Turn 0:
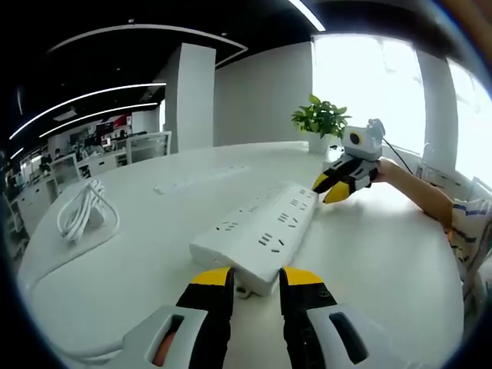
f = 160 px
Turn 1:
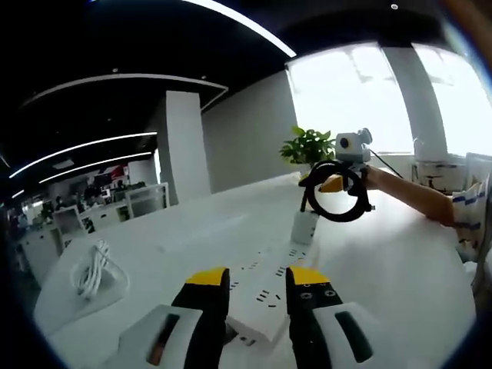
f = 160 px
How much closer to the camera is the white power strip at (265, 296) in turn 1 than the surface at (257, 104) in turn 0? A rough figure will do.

2418 mm

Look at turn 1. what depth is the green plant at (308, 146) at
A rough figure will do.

900 mm

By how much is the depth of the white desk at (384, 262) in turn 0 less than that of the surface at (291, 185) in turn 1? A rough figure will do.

892 mm

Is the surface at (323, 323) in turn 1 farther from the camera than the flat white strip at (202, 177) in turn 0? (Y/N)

N

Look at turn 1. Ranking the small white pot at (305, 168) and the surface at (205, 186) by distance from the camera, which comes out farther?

The surface at (205, 186)

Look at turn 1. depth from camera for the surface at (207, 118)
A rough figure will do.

3466 mm

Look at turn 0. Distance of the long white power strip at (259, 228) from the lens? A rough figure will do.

151 mm

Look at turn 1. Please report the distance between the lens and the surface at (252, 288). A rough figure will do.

170 mm

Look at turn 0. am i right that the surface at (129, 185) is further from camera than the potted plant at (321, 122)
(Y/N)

N

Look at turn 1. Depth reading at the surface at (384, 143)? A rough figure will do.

1534 mm

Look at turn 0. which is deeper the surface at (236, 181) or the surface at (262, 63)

The surface at (262, 63)

